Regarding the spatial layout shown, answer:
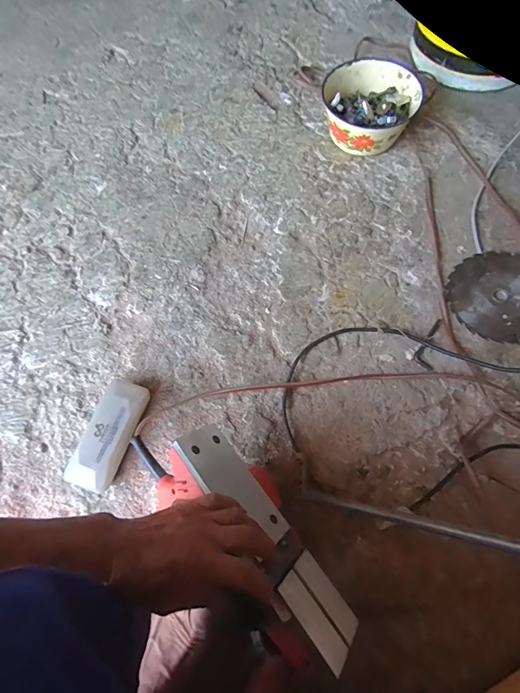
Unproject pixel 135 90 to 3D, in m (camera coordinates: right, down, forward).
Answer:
(-0.284, -0.582, 0.841)

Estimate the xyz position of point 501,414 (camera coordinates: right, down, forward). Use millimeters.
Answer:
(356, 101, 545)

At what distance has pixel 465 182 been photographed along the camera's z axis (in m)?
0.704

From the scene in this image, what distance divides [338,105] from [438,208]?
272mm

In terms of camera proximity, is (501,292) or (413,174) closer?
(501,292)

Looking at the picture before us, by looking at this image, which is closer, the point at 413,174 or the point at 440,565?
the point at 440,565

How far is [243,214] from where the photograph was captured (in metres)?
0.723

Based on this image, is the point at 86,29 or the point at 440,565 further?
the point at 86,29

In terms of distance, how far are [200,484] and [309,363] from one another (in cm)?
27.7

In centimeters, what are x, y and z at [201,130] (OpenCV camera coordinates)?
(-12.4, -46.2, 79.0)

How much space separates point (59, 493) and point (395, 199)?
761 mm

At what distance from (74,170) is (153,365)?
18.55 inches

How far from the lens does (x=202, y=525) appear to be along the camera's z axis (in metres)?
0.346

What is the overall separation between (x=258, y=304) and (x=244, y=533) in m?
0.394

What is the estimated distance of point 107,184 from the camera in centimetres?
75.3

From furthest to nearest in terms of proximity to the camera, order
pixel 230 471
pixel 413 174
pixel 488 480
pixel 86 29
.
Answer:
pixel 86 29
pixel 413 174
pixel 488 480
pixel 230 471

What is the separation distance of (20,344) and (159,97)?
2.026 feet

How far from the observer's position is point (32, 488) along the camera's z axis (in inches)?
21.36

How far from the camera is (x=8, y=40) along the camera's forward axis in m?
0.903

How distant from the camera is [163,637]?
0.432m

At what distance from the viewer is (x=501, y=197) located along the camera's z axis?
0.687 metres

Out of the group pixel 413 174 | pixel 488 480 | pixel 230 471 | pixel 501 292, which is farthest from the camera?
pixel 413 174

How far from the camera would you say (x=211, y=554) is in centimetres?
32.5
